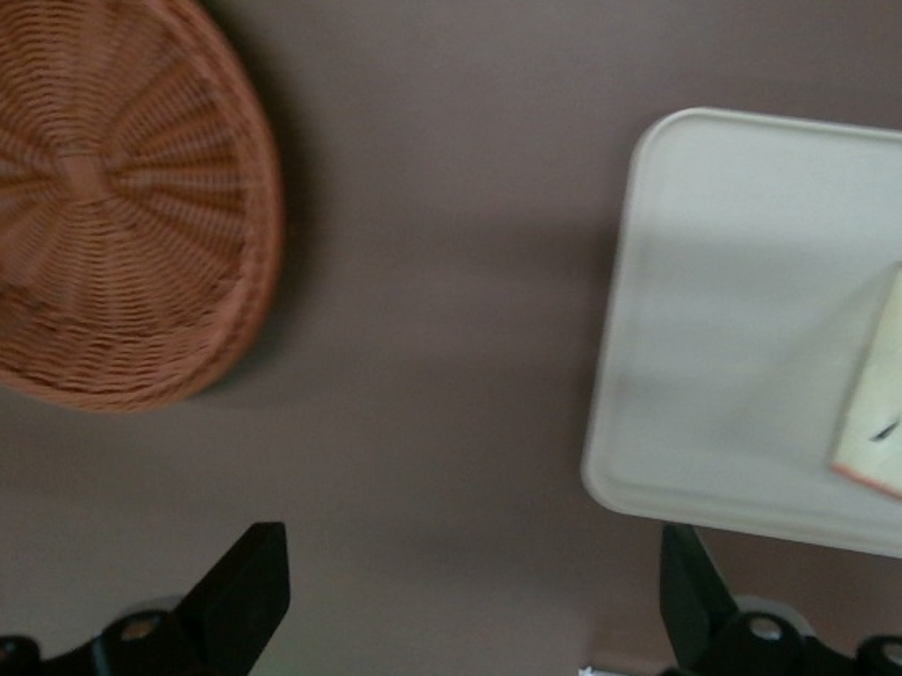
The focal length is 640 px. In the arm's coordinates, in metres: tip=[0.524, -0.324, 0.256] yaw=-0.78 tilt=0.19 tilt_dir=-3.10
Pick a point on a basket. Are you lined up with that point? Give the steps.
Basket: pixel (141, 192)
Where the gripper would land: (555, 293)
Error right in the image ≈ -0.259 m
Error up in the image ≈ 0.064 m
Image right, in the arm's axes = (cos(yaw), sin(yaw)) = (cos(-0.78), sin(-0.78)) = (0.711, -0.703)
Image up, in the arm's axes = (-sin(yaw), cos(yaw)) = (0.703, 0.711)
Move = error right × image right + error up × image up = -0.259 × (0.711, -0.703) + 0.064 × (0.703, 0.711) = (-0.139, 0.228) m
New position = tip + move = (0.524, -0.324) + (-0.139, 0.228) = (0.385, -0.096) m
Distance to move = √((-0.139)² + 0.228²) = 0.267 m
Lined up (within 0.02 m)? 0.267 ≥ 0.02, so no
